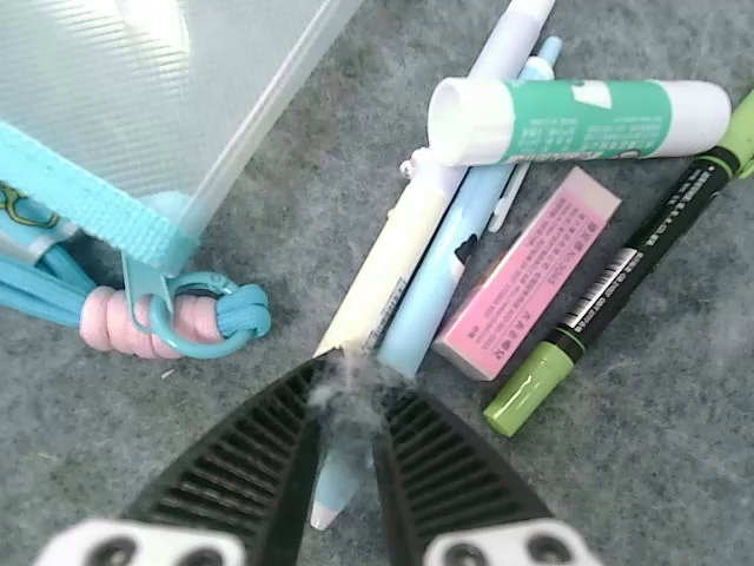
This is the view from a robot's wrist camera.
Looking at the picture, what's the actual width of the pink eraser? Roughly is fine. Around 16 mm
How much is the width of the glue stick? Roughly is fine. Around 19 mm
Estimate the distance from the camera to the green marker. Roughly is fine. Around 143 mm
